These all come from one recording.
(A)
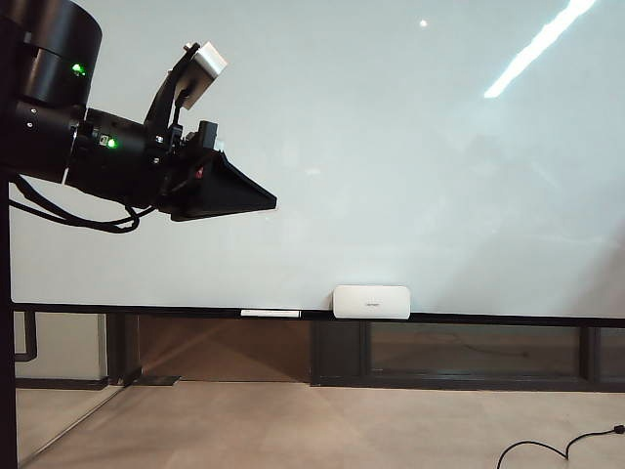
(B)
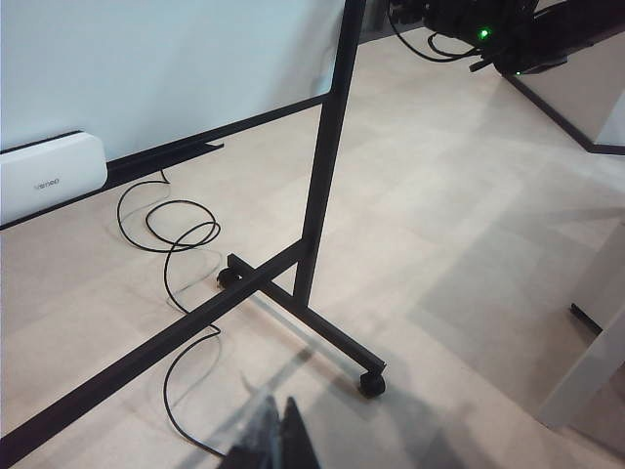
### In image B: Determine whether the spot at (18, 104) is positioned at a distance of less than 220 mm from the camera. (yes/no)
no

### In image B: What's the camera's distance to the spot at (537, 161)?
About 2224 mm.

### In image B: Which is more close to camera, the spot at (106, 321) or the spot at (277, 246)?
The spot at (106, 321) is the nearer one.

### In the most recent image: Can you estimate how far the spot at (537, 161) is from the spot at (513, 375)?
Somewhere around 1394 mm.

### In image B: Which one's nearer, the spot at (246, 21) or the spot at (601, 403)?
the spot at (246, 21)

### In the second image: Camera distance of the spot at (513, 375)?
The camera is 1195 mm from the spot at (513, 375).

